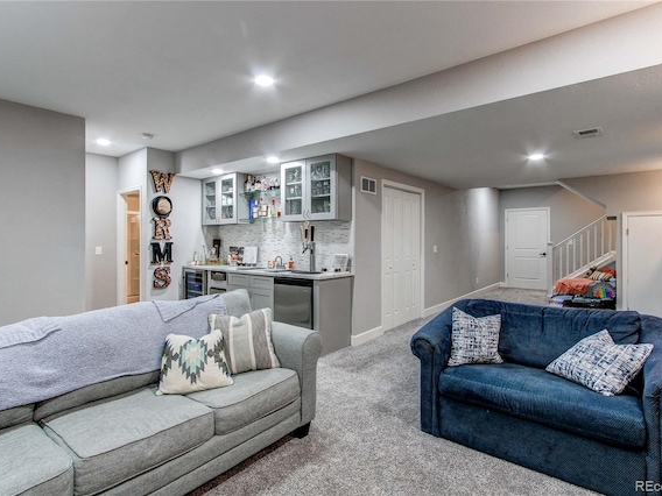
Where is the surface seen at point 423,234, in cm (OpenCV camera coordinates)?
(153, -22, 594)

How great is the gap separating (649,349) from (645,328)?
0.34 metres

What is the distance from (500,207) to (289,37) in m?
8.20

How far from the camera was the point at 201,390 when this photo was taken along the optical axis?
205cm

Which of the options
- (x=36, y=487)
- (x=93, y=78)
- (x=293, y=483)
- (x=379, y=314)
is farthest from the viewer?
(x=379, y=314)

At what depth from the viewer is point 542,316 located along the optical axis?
2.55m

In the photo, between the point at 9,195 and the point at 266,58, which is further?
the point at 9,195

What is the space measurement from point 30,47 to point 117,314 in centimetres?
207

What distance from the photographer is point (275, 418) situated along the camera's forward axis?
2144mm

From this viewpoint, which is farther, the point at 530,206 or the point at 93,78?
the point at 530,206

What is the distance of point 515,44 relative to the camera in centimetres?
248

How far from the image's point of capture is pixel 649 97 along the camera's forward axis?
2.56 metres

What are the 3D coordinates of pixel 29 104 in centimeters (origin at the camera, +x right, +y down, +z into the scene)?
(-302, -145, 370)

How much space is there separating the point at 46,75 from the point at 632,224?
7218 millimetres

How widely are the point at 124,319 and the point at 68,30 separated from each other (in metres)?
1.92

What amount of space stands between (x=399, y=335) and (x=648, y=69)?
3631mm

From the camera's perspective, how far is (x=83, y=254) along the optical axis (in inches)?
160

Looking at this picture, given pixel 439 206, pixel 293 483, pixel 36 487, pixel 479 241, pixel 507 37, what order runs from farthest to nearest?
1. pixel 479 241
2. pixel 439 206
3. pixel 507 37
4. pixel 293 483
5. pixel 36 487

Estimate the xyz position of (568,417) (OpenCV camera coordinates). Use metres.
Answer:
(1.23, 0.88, 1.85)

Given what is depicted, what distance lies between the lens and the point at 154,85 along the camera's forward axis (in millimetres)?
3206

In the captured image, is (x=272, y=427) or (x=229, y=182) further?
(x=229, y=182)

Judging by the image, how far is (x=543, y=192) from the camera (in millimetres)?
8501

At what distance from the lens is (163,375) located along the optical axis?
6.79ft
